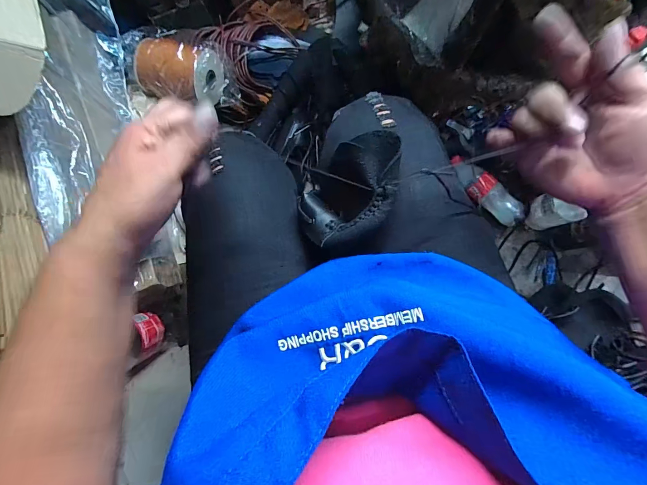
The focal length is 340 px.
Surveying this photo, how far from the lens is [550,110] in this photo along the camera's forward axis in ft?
0.812

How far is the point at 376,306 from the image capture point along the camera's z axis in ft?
0.623

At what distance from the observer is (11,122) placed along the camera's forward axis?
34.3 centimetres

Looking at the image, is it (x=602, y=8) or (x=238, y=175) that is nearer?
(x=238, y=175)

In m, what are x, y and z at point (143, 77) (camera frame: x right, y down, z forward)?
(-0.355, -0.323, 0.646)

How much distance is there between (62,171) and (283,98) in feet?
1.470

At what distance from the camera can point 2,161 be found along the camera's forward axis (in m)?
0.332

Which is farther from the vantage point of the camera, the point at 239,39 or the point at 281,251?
the point at 239,39

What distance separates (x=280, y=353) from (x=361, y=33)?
73.6cm

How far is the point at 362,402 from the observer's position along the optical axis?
187mm

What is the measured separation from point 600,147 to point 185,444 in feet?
1.046

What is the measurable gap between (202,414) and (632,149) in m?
0.314

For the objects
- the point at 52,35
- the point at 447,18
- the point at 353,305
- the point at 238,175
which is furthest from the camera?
the point at 52,35

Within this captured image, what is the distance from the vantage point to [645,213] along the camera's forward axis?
0.247 metres

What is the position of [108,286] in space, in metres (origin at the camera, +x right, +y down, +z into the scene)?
(-0.140, 0.028, 0.217)

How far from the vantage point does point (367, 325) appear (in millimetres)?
190

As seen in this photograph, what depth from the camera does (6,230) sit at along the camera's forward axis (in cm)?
32.6

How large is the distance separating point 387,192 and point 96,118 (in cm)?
48.4

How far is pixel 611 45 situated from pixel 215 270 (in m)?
0.358

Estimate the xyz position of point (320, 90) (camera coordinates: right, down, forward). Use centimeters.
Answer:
(-0.9, -32.3, 71.6)

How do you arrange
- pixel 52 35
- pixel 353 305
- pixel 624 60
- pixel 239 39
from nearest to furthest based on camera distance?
pixel 353 305, pixel 624 60, pixel 52 35, pixel 239 39

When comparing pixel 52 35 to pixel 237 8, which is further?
pixel 237 8

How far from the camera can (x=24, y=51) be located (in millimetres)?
292
